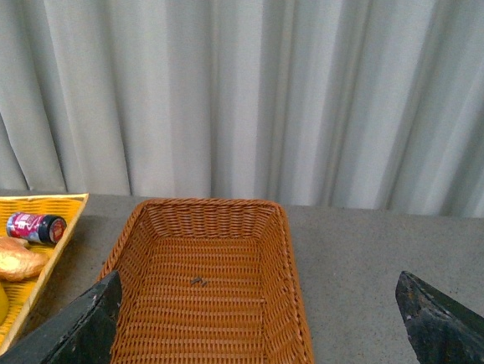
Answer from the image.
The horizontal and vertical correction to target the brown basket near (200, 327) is 38mm to the left and 264mm down.
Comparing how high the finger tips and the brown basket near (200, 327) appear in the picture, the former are higher.
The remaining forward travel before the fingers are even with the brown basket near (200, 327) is 201mm.
